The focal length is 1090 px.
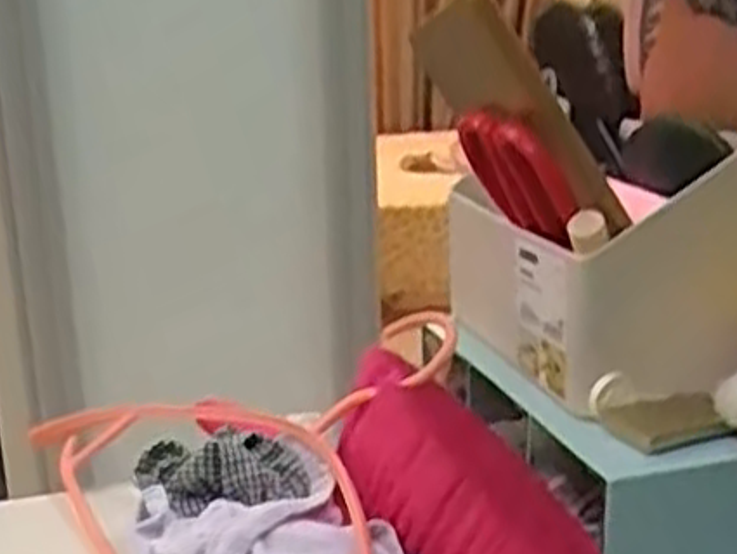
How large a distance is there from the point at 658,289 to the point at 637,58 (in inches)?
5.45

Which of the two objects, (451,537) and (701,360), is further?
(701,360)

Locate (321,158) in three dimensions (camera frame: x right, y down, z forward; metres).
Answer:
(-0.079, -0.200, 1.874)

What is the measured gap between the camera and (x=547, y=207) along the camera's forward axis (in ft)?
1.67

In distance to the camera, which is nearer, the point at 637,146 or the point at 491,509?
the point at 491,509

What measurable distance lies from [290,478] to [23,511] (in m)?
0.18

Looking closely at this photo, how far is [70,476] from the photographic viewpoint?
60.8 centimetres

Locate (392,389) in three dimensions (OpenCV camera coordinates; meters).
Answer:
(0.012, 0.055, 0.528)

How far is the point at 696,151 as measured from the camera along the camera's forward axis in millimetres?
483

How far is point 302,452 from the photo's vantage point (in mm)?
526

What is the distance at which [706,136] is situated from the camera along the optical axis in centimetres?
48.2

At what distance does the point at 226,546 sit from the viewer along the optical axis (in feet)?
1.42

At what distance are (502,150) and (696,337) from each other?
0.12m

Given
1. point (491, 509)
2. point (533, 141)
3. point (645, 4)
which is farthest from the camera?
point (645, 4)

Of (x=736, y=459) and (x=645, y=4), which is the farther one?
(x=645, y=4)

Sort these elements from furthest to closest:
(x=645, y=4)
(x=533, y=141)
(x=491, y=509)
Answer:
(x=645, y=4) → (x=533, y=141) → (x=491, y=509)

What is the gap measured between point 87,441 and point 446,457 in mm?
263

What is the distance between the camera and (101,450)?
62.6 centimetres

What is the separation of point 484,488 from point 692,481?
0.300 feet

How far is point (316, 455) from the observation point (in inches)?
20.64

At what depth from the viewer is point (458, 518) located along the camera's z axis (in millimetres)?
438

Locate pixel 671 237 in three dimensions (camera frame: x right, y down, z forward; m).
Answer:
(0.130, -0.017, 0.468)

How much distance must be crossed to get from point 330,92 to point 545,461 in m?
1.28
